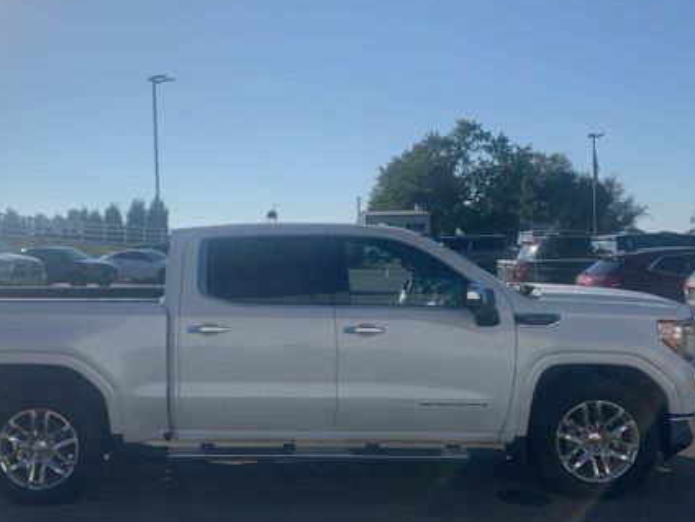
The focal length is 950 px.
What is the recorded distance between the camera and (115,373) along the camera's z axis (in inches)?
249

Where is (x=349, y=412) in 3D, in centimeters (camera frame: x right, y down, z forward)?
(2, 104, 645)

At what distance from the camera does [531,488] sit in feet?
22.9

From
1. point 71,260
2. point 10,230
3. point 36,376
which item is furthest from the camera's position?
point 10,230

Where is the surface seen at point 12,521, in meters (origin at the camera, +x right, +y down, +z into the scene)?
(-2.21, 1.72, 6.07)

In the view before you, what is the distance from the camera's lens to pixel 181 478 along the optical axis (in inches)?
284

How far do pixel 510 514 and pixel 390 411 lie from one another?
3.42ft

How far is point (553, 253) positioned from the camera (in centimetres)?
2276

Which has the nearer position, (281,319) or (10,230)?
(281,319)

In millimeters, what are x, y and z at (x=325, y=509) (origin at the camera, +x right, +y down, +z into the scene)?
(-151, 1700, 6430)

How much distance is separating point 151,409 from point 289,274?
133 cm

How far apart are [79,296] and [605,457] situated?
397 centimetres

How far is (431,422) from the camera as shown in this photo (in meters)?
6.52

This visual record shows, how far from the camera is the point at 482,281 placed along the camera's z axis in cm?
661

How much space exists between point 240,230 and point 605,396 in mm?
2784

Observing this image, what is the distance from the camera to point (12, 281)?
26044 mm

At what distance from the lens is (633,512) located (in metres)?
6.40

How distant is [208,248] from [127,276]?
29.8 meters

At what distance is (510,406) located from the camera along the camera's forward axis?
6.53 metres

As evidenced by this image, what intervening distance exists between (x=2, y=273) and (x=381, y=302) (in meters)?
21.4

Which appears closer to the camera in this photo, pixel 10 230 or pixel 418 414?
pixel 418 414

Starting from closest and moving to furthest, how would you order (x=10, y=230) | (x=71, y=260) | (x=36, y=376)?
(x=36, y=376)
(x=71, y=260)
(x=10, y=230)

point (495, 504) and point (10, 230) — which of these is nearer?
point (495, 504)
